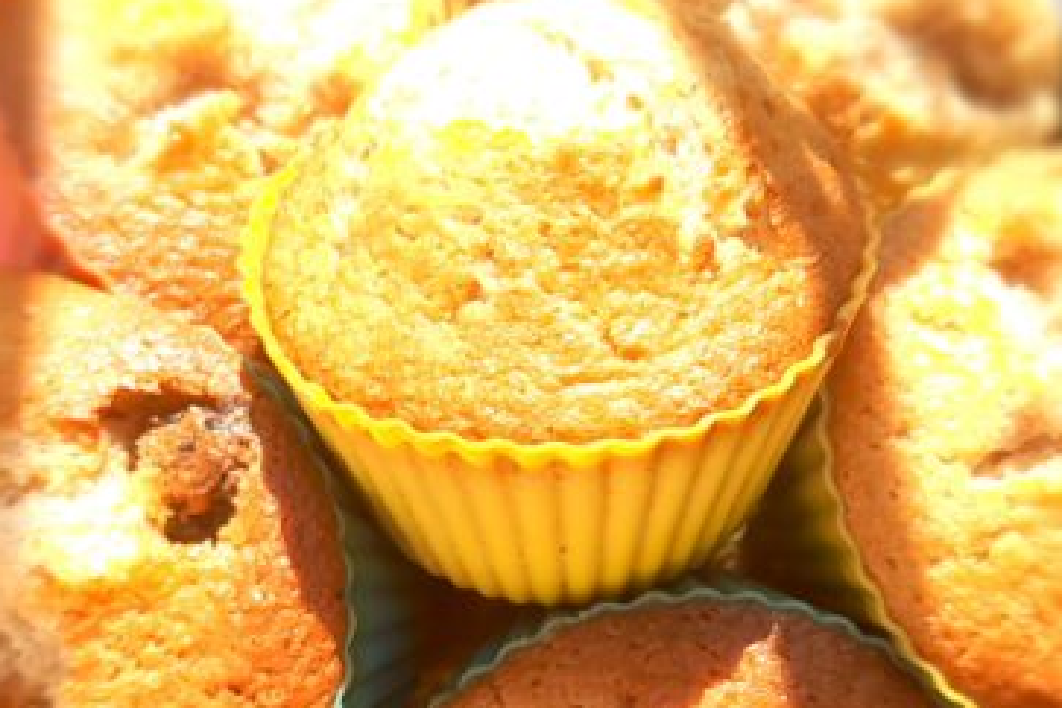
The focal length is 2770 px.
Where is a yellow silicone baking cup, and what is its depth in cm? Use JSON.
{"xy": [554, 484], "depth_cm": 27.1}
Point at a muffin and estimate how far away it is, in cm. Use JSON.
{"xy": [92, 589], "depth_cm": 27.9}
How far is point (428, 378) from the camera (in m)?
0.264
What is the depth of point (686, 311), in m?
0.262
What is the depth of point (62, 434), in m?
0.281
